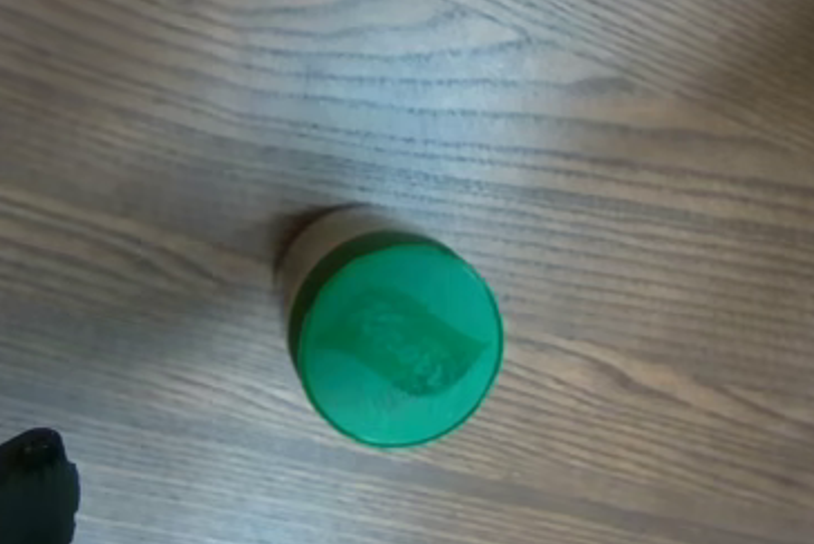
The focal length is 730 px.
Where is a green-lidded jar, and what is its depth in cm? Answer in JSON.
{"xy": [394, 316], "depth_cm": 22.2}
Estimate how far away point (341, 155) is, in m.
0.295
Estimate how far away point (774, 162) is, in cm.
35.2
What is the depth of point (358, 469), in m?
0.316
